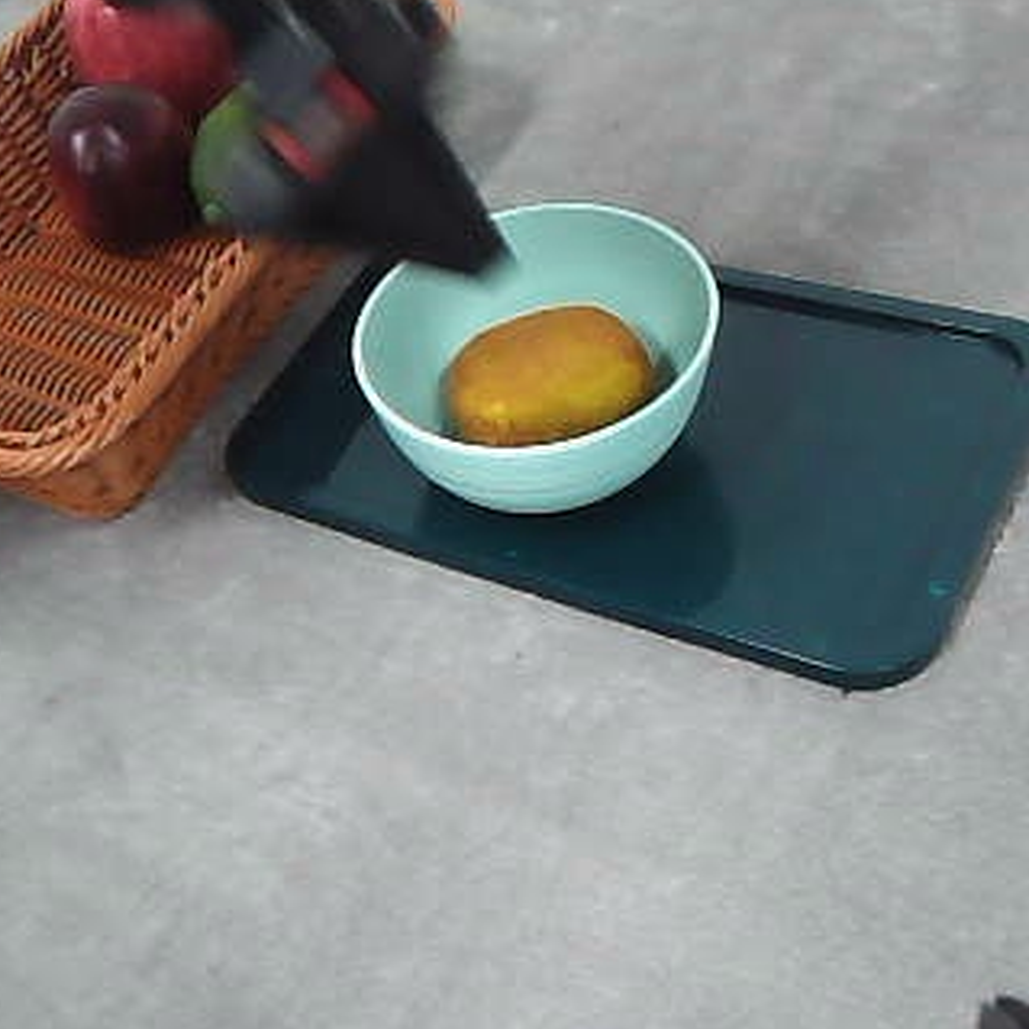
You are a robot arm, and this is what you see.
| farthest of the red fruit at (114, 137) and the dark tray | the red fruit |
